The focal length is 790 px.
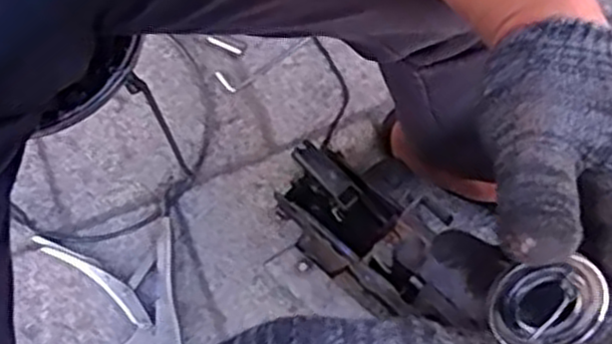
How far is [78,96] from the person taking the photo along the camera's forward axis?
2.147 feet

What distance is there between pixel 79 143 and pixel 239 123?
0.19m

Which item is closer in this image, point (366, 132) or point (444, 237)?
point (444, 237)

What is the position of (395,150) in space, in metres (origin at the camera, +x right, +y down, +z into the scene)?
(0.100, -0.025, 0.884)

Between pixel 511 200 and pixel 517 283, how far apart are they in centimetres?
3.1

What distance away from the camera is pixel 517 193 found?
0.30 meters

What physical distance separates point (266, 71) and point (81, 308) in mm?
344

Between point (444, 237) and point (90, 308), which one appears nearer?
point (444, 237)

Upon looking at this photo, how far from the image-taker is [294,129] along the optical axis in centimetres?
93.3

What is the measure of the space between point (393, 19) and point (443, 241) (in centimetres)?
16.5

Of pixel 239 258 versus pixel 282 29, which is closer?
pixel 282 29

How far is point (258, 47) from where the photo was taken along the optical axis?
37.47 inches

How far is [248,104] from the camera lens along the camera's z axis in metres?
0.94

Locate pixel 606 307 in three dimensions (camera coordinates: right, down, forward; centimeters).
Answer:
(11.5, 5.2, 29.9)

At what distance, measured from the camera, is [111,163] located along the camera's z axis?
91.8 cm

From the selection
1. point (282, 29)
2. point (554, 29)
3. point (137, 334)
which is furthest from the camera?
point (137, 334)

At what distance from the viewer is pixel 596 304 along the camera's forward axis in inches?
11.67

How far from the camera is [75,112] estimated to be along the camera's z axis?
655 millimetres

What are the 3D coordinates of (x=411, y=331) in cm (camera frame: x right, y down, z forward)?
(3.6, 5.4, 26.7)

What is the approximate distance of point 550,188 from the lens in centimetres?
29.4

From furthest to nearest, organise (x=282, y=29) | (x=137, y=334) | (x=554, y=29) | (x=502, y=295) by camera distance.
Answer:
1. (x=137, y=334)
2. (x=282, y=29)
3. (x=554, y=29)
4. (x=502, y=295)

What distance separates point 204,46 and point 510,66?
667 mm

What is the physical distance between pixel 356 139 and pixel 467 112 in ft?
1.15
